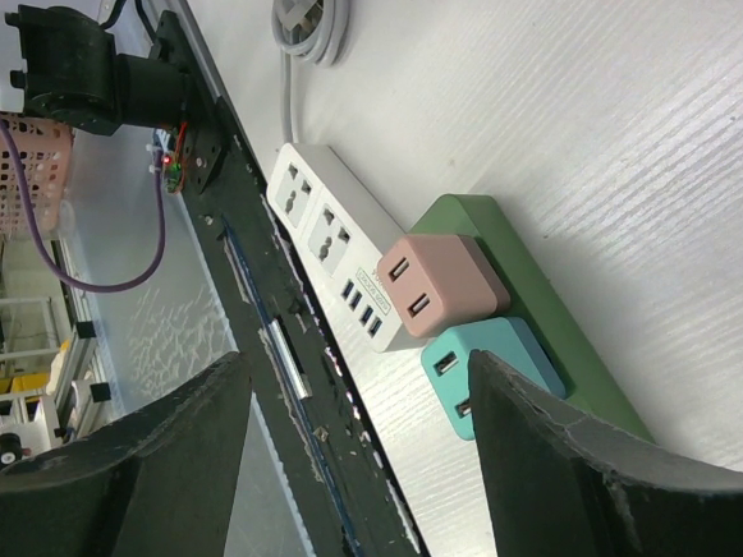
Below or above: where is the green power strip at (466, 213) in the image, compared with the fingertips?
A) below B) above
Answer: B
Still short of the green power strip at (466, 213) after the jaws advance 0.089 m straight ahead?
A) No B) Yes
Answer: B
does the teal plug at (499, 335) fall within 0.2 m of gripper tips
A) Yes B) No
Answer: A
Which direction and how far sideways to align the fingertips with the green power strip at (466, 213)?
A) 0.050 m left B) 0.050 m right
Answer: B
